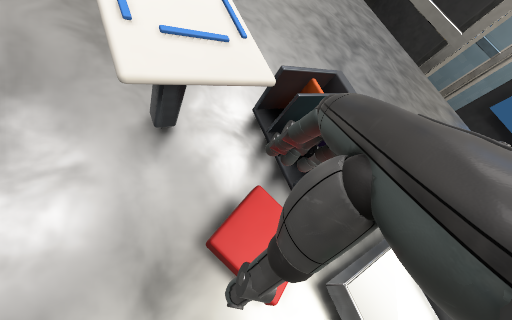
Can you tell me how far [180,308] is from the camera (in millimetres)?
195

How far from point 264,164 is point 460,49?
1.389 metres

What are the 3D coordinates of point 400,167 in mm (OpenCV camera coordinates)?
(44, 2, 67)

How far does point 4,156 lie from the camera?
0.191m

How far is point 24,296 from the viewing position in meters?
0.159

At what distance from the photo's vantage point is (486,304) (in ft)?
0.156

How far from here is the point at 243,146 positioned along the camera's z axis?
313 mm

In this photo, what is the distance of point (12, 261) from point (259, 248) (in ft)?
0.640

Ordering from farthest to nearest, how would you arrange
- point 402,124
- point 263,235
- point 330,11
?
point 330,11
point 263,235
point 402,124

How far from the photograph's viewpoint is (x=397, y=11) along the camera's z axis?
1907 mm

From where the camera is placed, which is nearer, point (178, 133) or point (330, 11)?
point (178, 133)

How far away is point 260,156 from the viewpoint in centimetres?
31.8

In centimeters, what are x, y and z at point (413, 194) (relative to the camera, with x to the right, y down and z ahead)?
(4.3, 0.9, 6.1)

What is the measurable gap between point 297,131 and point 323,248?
3.88 inches

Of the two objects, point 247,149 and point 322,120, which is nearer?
point 322,120

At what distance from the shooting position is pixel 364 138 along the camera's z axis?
0.087 m

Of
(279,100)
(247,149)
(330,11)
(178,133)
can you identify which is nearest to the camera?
(178,133)

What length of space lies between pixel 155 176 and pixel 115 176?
0.119 feet

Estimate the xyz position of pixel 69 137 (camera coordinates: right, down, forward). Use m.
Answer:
(-0.184, -0.022, 0.220)

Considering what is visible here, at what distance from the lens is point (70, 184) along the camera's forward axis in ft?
0.663

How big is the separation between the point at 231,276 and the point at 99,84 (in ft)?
0.860

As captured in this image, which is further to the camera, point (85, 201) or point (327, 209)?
point (85, 201)

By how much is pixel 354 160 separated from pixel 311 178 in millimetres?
18
